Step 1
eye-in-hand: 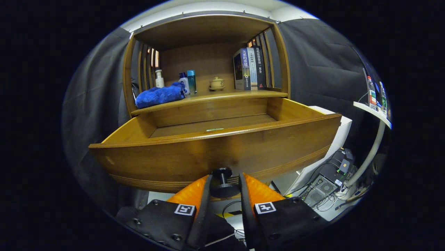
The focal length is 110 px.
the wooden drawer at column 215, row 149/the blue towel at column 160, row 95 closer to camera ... the wooden drawer
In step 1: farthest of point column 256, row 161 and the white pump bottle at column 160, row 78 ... the white pump bottle at column 160, row 78
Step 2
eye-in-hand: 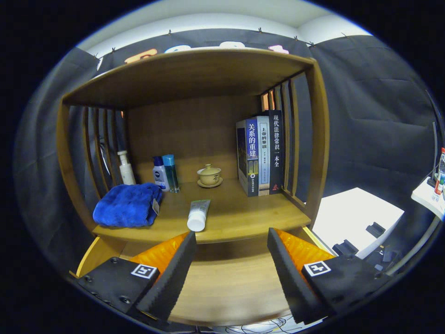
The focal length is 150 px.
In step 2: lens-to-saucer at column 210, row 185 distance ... 20.5 in
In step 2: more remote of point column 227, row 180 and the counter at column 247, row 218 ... point column 227, row 180
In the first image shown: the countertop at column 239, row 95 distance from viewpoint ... 13.0 in
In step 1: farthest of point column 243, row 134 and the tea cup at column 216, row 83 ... the tea cup at column 216, row 83
